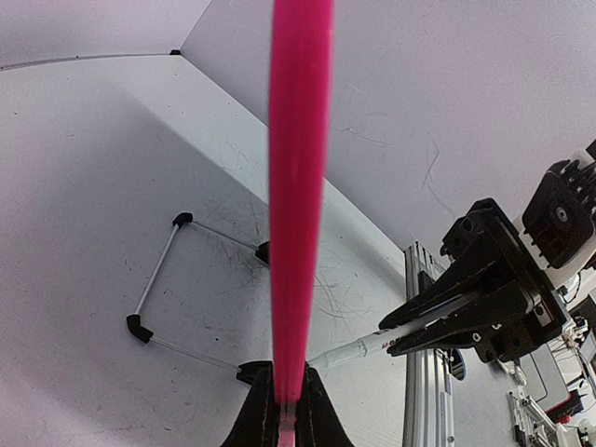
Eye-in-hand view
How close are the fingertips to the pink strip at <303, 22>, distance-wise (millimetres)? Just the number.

97

